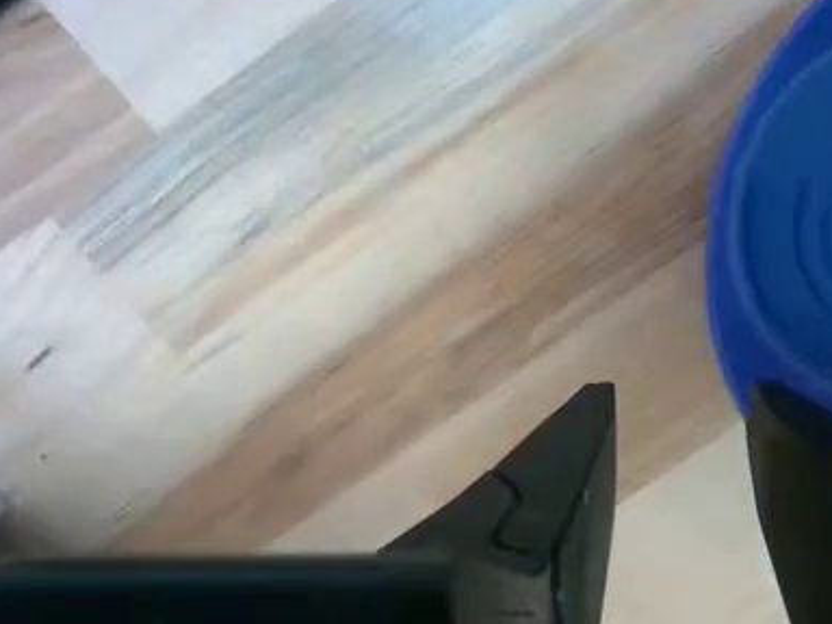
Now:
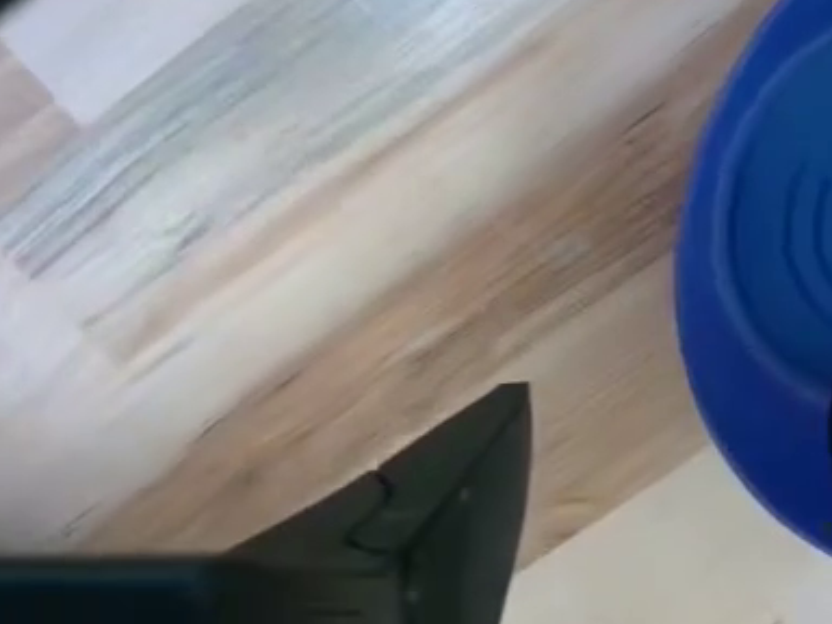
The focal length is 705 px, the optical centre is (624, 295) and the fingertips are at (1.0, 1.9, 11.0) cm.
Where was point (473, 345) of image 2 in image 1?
[509, 335]
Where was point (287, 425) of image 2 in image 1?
[332, 412]
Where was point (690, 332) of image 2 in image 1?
[715, 316]
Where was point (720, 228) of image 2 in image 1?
[738, 228]
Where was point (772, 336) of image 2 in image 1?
[784, 328]
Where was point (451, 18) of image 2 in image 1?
[498, 33]
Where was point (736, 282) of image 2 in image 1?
[751, 278]
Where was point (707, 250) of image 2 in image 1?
[728, 244]
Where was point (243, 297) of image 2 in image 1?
[297, 290]
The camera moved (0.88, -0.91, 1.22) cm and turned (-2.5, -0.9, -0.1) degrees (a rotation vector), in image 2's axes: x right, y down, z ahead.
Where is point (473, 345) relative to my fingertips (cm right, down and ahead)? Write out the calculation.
Same point in image 1: (509, 335)
Lens distortion: small
With the camera's turn undone = (509, 335) rotated by (2.5, 0.9, 0.1) degrees = (520, 304)
Parallax in x = 520 − 473 = 47 px
Pixels from centre = 520 − 624 = -104 px
Depth = (focal length × move right − pixels from centre × move ahead) / parallax = (705 × 0.88 − (-104) × 1.22) / 47 = (620.4 − (-126.88)) / 47 = 747.28 / 47 = 15.9 cm
Right of the camera = (x − centre x) × depth / focal length = (473 − 624) × 15.9 / 705 = -3.4 cm
Down from the camera = (y − centre y) × depth / focal length = (345 − 295) × 15.9 / 705 = 1.1 cm
From the fingertips = (right, down, depth) − fingertips = (-3.4, 1.1, 15.9) − (1.0, 1.9, 11.0) = (-4.4, -0.8, 4.9) cm
Would the fingertips close on that exact spot? no
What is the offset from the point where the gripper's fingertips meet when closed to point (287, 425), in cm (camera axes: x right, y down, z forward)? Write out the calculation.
Same point in image 1: (332, 412)
Lens distortion: small
With the camera's turn undone = (332, 412) rotated by (2.5, 0.9, 0.1) degrees = (346, 379)
Parallax in x = 346 − 287 = 59 px
Pixels from centre = 346 − 624 = -278 px
Depth = (focal length × move right − pixels from centre × move ahead) / parallax = (705 × 0.88 − (-278) × 1.22) / 59 = (620.4 − (-339.16)) / 59 = 959.56 / 59 = 16.3 cm
Right of the camera = (x − centre x) × depth / focal length = (287 − 624) × 16.3 / 705 = -7.8 cm
Down from the camera = (y − centre y) × depth / focal length = (425 − 295) × 16.3 / 705 = 3.0 cm
From the fingertips = (right, down, depth) − fingertips = (-7.8, 3.0, 16.3) − (1.0, 1.9, 11.0) = (-8.8, 1.1, 5.3) cm
Would the fingertips close on that exact spot? no
